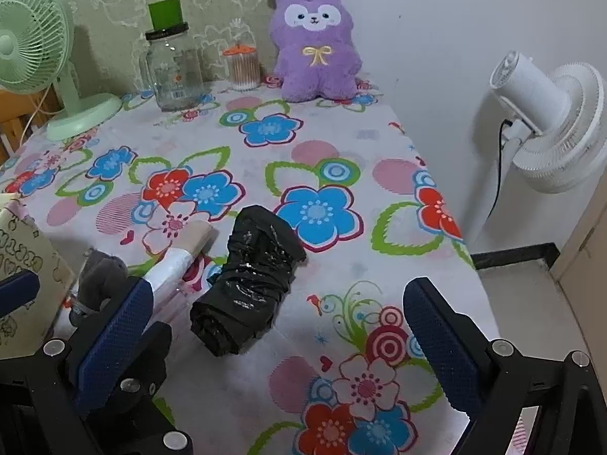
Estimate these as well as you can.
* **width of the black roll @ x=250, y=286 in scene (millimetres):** 45
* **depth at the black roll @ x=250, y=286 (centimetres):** 19.4
